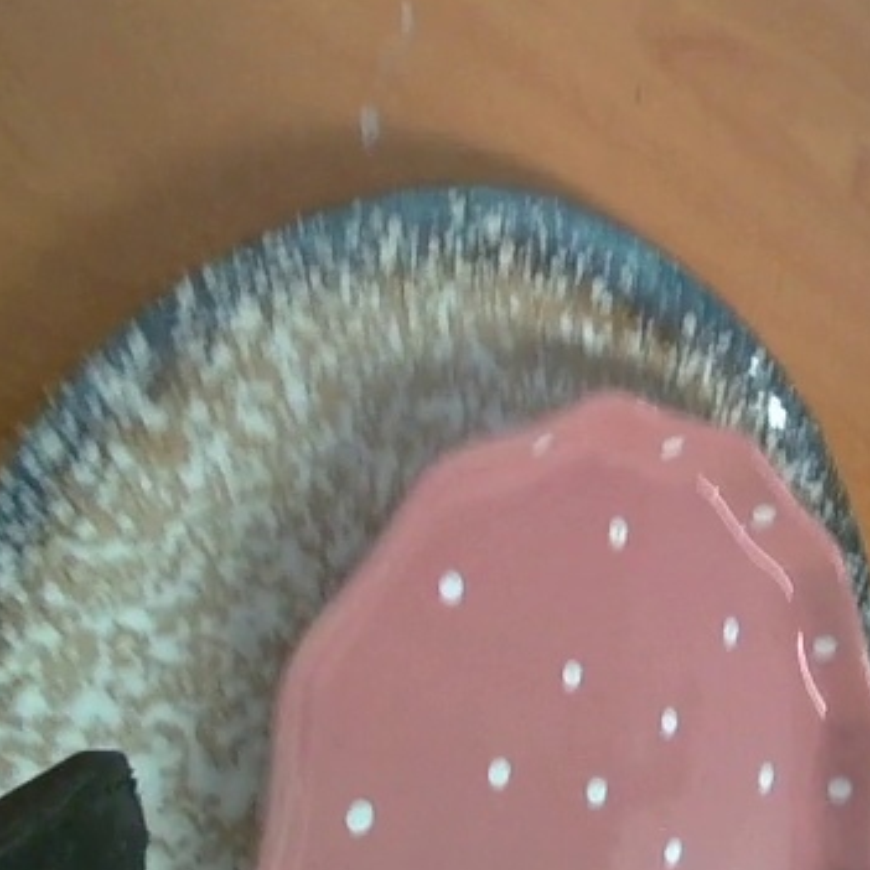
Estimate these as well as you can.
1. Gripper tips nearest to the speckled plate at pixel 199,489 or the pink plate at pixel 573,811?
the speckled plate
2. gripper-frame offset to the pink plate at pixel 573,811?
right by 1.0 cm; down by 10.3 cm; forward by 10.3 cm
